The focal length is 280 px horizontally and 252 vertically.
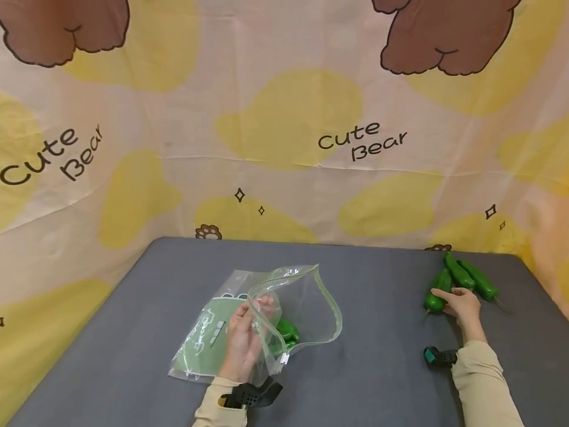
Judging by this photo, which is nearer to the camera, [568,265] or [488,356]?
[488,356]

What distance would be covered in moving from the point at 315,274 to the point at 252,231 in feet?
1.13

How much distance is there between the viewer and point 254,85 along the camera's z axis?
1.775ft

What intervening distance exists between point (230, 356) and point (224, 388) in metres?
0.04

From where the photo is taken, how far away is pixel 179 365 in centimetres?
52.4

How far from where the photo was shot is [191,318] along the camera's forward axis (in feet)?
1.99

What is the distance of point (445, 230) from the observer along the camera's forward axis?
68.8 cm

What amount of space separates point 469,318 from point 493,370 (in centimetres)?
10.3

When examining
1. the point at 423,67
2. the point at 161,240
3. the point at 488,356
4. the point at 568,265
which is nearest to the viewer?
the point at 488,356

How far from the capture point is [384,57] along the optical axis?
470 millimetres

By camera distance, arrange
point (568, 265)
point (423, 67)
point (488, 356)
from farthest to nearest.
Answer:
point (568, 265) → point (423, 67) → point (488, 356)

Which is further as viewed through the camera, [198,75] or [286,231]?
[286,231]

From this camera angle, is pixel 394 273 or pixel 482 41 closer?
pixel 482 41

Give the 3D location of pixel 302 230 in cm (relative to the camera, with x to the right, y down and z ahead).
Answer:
(5.0, 5.0, 74.8)

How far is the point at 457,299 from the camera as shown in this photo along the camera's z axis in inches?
20.54

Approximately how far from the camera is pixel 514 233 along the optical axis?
677 mm

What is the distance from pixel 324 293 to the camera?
47.4 cm

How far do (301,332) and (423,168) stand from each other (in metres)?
0.46

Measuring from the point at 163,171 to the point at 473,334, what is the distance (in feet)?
2.42

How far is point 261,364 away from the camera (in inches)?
17.71

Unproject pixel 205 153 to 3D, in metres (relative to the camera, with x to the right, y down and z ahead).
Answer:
(-0.176, -0.149, 0.652)

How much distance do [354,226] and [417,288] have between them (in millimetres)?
221

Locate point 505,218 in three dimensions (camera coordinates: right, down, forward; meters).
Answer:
(0.571, 0.014, 0.664)
